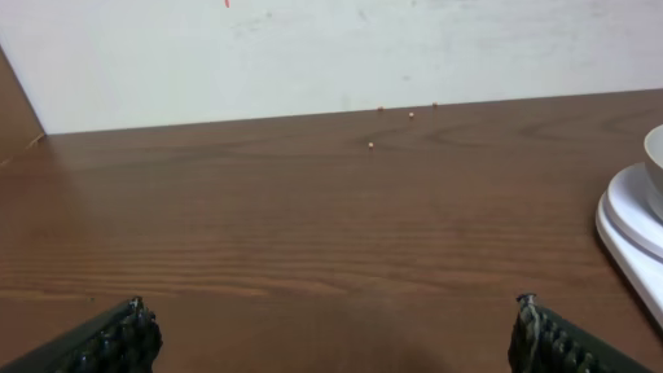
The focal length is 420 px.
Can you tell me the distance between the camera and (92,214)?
45.2 cm

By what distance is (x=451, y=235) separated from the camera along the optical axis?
35.7 cm

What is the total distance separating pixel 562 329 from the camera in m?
0.079

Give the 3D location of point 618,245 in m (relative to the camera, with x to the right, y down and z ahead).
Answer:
(0.202, 0.042, 0.292)

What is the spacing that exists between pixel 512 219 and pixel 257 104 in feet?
1.303

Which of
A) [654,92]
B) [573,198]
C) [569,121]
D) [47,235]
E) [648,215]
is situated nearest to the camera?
[648,215]

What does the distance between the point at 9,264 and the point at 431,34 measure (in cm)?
53.5

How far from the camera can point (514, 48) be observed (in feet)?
1.803

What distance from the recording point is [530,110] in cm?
53.9

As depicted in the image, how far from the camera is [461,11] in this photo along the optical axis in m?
0.529

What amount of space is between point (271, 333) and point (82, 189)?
345 millimetres

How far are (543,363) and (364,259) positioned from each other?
10.35 inches

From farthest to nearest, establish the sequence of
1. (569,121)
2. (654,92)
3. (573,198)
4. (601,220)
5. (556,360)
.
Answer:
(654,92) → (569,121) → (573,198) → (601,220) → (556,360)

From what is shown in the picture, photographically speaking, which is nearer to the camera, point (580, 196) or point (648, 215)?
point (648, 215)

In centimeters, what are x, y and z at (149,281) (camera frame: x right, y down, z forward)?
(-15.2, 7.9, 35.3)

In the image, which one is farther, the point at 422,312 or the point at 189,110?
the point at 189,110

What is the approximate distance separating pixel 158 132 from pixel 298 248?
1.216 ft

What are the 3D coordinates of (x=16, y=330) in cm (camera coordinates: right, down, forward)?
(-24.1, 11.0, 32.3)

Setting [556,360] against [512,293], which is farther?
[512,293]

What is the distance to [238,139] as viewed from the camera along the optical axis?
0.570 metres

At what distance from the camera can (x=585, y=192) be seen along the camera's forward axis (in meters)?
0.385

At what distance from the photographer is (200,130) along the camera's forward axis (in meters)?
0.613

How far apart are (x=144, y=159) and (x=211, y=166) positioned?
0.108 m
